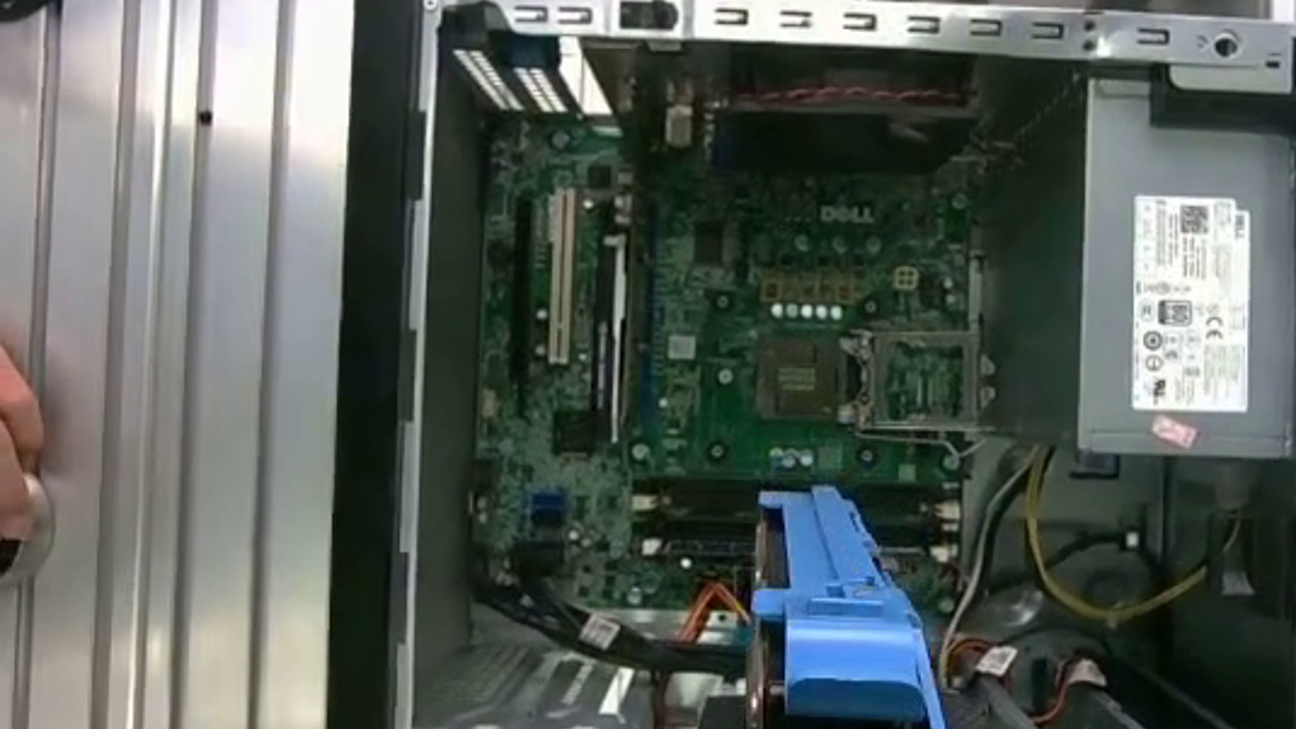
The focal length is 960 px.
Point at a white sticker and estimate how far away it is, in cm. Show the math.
Pixel: (1193, 238)
Edges: (1190, 199), (1190, 410)
Span in pixels = 410 - 199 = 211 px
Physical span ≈ 7.7 cm
Depth = focal length · physical span / span in pixels = 960 · 7.7 / 211 = 35.0 cm
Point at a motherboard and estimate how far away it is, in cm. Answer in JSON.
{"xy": [713, 333], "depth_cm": 48.5}
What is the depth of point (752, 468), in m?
0.48
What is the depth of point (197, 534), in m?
0.49
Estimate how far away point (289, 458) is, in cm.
49.5
